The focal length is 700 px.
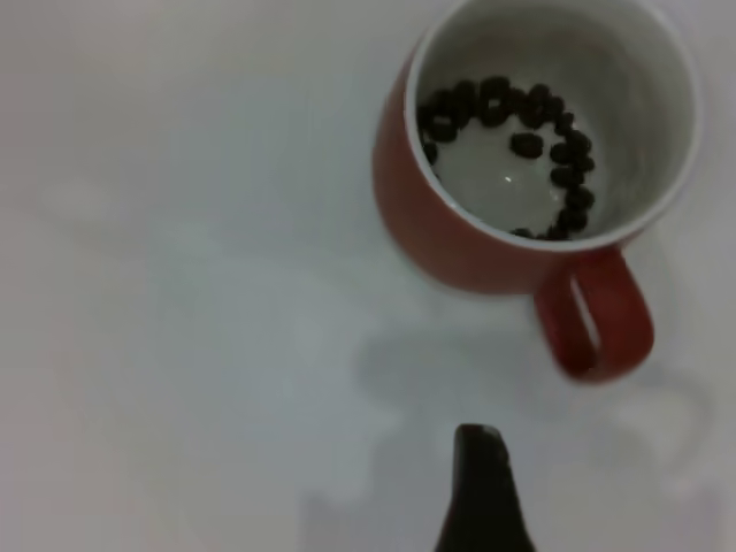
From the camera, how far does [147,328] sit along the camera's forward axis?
10.64 inches

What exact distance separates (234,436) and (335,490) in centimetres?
4.4

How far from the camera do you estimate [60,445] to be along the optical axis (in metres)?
0.264

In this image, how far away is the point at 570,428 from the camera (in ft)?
0.890

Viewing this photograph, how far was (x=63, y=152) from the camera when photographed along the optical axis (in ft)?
0.910

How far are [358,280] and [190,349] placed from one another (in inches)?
2.76

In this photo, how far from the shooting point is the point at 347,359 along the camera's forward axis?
0.890 ft

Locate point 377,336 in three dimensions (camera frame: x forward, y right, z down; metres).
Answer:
(0.273, 0.006, 0.021)

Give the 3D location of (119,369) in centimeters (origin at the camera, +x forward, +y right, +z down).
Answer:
(26.8, -9.2, 3.3)

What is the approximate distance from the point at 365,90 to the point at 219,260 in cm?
9.0

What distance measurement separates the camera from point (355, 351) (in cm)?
27.2

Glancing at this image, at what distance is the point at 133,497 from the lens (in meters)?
0.263

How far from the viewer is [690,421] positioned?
27.3 cm

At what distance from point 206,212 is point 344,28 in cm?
9.4

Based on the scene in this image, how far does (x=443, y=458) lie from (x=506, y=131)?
13.2 centimetres

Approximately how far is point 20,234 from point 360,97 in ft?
0.470

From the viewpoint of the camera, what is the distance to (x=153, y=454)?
0.265m

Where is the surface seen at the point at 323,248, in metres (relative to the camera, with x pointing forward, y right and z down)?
(0.276, -0.015, -0.013)
